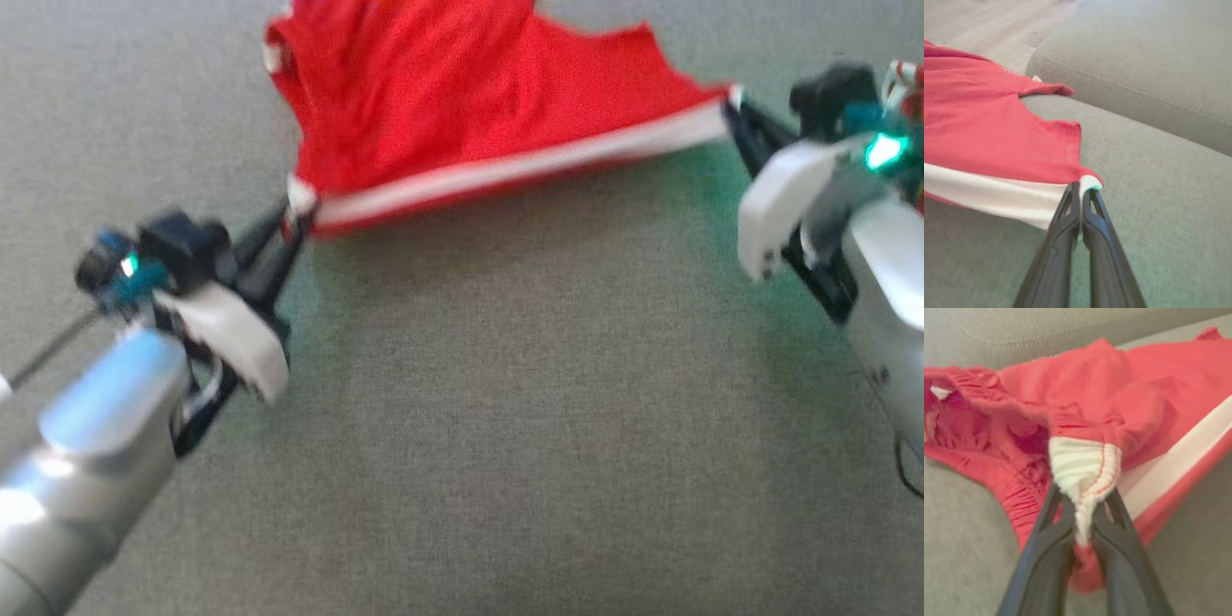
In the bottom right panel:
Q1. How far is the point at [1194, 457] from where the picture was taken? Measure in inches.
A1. I'd say 6.2 inches.

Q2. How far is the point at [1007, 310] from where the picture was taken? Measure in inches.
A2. I'd say 18.3 inches.

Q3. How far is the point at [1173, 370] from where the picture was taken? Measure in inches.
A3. I'd say 9.7 inches.

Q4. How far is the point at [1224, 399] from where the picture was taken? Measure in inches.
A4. I'd say 8.0 inches.

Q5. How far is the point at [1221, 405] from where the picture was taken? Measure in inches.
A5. I'd say 7.3 inches.

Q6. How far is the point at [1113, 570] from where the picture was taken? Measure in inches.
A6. I'd say 2.8 inches.

